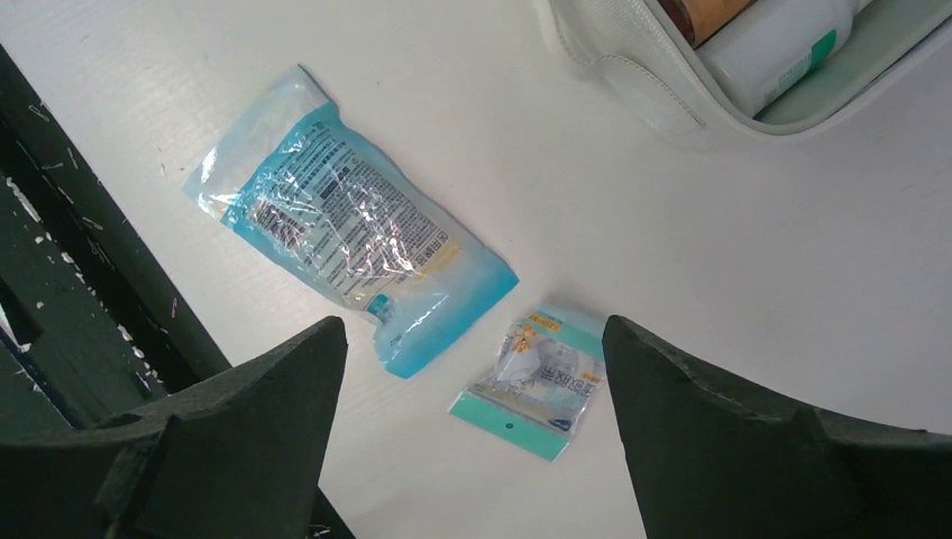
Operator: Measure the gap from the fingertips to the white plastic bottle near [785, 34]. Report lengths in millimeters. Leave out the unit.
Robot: 203
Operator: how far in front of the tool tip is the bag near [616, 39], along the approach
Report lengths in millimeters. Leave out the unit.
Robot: 127
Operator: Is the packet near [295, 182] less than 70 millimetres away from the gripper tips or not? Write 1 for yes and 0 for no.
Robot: 0
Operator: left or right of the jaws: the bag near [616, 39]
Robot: right
